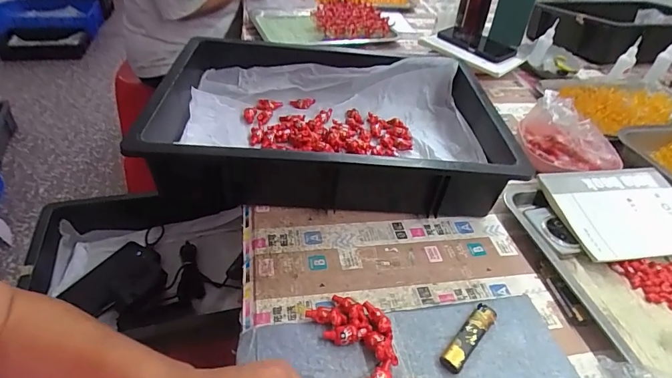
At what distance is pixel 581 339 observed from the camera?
394 mm

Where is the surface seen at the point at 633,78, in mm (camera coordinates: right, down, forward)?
(642, -238, 858)

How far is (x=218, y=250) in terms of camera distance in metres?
0.78

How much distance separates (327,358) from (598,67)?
89.8cm

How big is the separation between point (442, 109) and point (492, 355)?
0.42 meters

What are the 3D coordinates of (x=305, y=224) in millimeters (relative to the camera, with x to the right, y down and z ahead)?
(-37, 42, 480)

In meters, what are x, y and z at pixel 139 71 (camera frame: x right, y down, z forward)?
(-0.606, -0.363, 1.225)

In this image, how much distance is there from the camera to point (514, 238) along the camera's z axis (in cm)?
49.0

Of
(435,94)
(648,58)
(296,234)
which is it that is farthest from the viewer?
(648,58)

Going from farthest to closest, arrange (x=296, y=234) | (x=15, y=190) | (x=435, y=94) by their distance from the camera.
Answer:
(x=15, y=190)
(x=435, y=94)
(x=296, y=234)

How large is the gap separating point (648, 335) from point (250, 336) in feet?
1.29

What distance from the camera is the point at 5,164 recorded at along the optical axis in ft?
5.33

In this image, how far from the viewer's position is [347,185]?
45.8 centimetres

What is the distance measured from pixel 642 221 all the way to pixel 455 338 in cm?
31.2

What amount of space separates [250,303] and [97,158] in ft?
5.41

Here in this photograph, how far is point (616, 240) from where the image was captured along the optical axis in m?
0.47

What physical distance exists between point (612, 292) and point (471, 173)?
20.4 centimetres

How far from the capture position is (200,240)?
2.548ft

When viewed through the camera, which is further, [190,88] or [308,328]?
[190,88]

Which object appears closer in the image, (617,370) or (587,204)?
(617,370)

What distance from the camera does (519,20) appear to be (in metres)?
0.87

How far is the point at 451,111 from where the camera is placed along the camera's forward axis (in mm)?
666

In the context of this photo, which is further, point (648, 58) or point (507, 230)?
point (648, 58)
